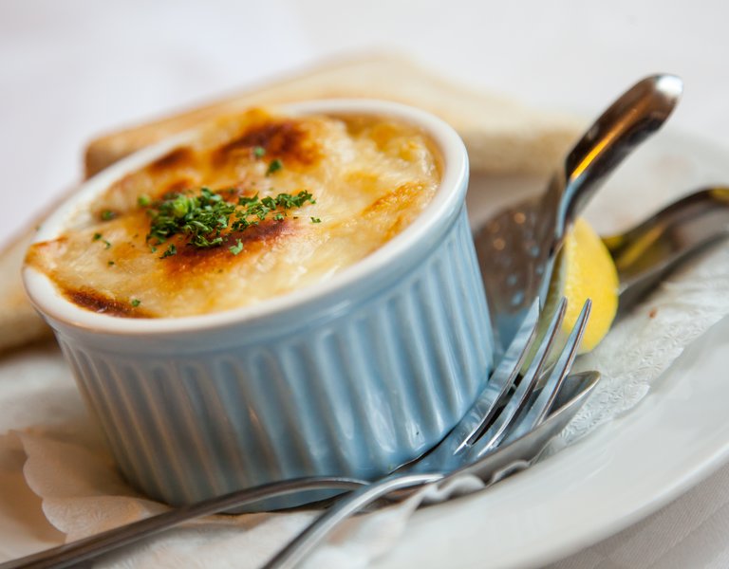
Quick one: is the ribbed ceramic dish at [289, 355] under 20cm wide? (yes/no)
Answer: Yes.
real length of the toasted bread slice at [385, 79]? (Unit: cm) Roughly is fine. Just the number.
Answer: 15
Quick question, how long is the chopped parsley garnish at [215, 216]? (Unit: cm) Roughly is fine. Just the number.
Answer: 3
Of the ribbed ceramic dish at [289, 355] and the lemon peel, which has the smaller depth?
Answer: ribbed ceramic dish
Please tell me how long the baked cheese dish at [242, 214] is. (Unit: cm) Roughly is fine. Just the number.
Answer: 9
